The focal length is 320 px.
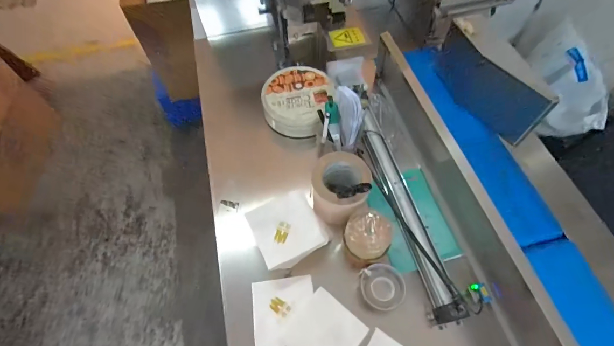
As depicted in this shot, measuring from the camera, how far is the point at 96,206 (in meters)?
1.57

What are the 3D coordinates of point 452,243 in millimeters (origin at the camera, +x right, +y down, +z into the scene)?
(300, 146, 652)

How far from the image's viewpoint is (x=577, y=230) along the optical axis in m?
0.69

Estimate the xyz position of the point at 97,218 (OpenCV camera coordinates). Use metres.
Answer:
(-1.016, 0.220, 1.530)

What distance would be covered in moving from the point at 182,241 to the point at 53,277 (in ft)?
1.85

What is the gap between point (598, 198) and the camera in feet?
4.48

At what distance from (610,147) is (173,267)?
6.196 ft

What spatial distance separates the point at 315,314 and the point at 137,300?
108.2 cm

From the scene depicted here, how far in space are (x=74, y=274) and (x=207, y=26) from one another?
1.53 meters

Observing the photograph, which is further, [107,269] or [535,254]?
[107,269]

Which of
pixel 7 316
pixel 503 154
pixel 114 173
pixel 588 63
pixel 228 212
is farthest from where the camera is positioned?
pixel 114 173

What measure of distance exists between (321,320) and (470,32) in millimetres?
717

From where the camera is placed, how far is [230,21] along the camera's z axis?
2.05 metres

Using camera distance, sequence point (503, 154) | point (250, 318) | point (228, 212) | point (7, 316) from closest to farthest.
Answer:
point (250, 318), point (228, 212), point (503, 154), point (7, 316)

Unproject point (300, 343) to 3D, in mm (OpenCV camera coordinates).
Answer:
(-11, 300, 557)

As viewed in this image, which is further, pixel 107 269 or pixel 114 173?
pixel 114 173

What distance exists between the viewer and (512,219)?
75.0 cm

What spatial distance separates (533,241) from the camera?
0.71m

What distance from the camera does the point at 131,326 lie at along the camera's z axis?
1.26 m

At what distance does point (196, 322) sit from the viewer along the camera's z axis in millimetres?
1258

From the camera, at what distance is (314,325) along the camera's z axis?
1.860 ft

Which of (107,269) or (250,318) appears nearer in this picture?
(250,318)

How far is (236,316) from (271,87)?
0.52 metres
